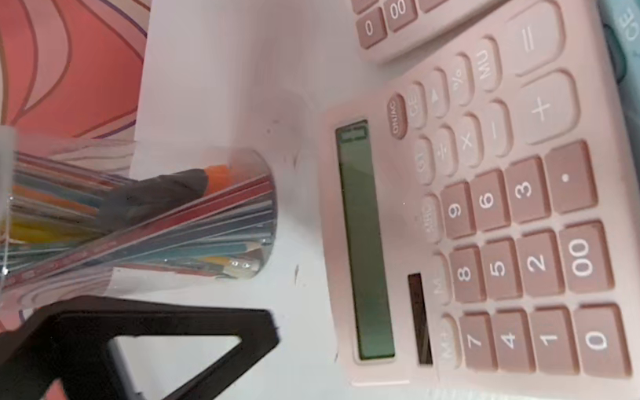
Q: Going by depth from the camera, is the surface at (298, 392) the nearer one relative to the surface at (485, 151)?
A. Yes B. No
A: B
Q: Which object has the greater depth, the surface at (557, 127) or the surface at (510, 365)?
A. the surface at (510, 365) B. the surface at (557, 127)
A: A
Q: How far is the surface at (548, 346) from where the picture was taken?
A. 15 cm B. 9 cm
A: A
Q: The surface at (510, 365) to the surface at (376, 102), how far?
A. 24 cm B. 12 cm
A: B
Q: What's the distance from my viewpoint to the surface at (177, 251)?
A. 19 cm B. 64 cm C. 35 cm
A: C
Q: For this image, determine the depth of the surface at (376, 102).
A. 23 cm B. 5 cm C. 14 cm D. 8 cm
A: A
